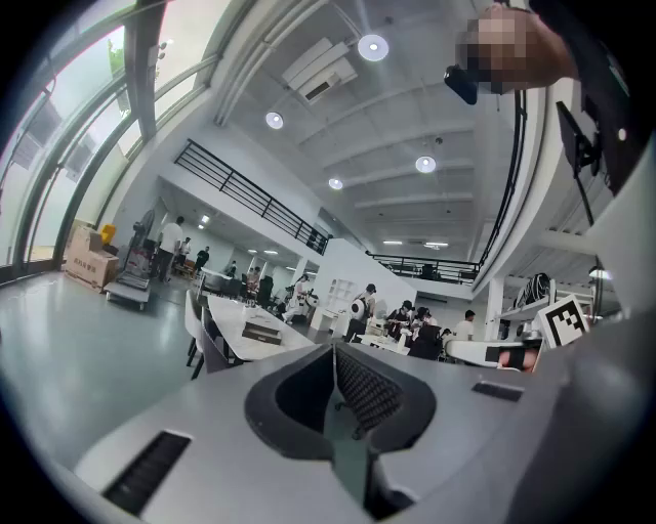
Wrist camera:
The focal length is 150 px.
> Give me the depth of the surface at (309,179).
The surface at (309,179) sits about 564.0 cm away.
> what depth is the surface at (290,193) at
Depth: 529.3 cm.
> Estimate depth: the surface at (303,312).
I'd say 514.3 cm.
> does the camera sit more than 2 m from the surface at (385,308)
Yep.
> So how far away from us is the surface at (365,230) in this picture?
Around 857.9 cm.
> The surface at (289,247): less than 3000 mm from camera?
Nope.
